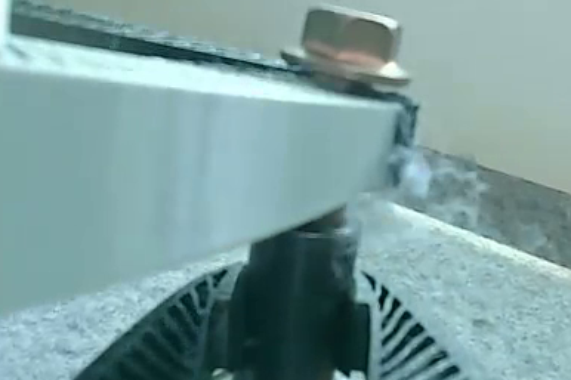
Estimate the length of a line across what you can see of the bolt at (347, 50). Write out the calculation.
Actual size ≈ 1.1 cm
Edges: (342, 79), (356, 11)
Size in the image = √((356 − 342)² + (79 − 11)²) = 69 px
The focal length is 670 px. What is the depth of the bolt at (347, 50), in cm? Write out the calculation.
Depth = focal length × actual size / size in the image = 670 × 1.1 / 69 = 10.7 cm
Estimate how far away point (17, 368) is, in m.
0.290
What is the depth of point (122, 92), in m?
0.062
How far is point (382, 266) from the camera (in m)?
0.380
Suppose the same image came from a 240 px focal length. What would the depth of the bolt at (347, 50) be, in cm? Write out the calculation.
Depth = focal length × actual size / size in the image = 240 × 1.1 / 69 = 3.8 cm
